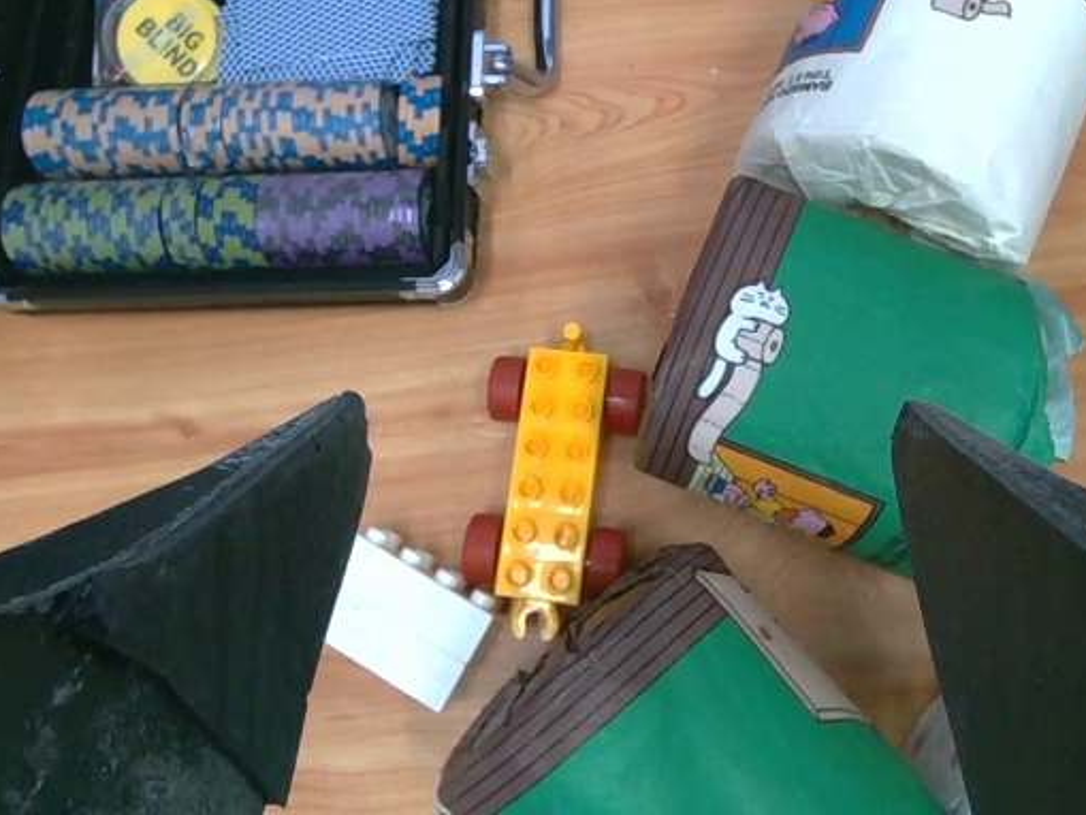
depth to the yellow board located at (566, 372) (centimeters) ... 36.2
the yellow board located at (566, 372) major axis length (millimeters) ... 110
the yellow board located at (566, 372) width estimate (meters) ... 0.032
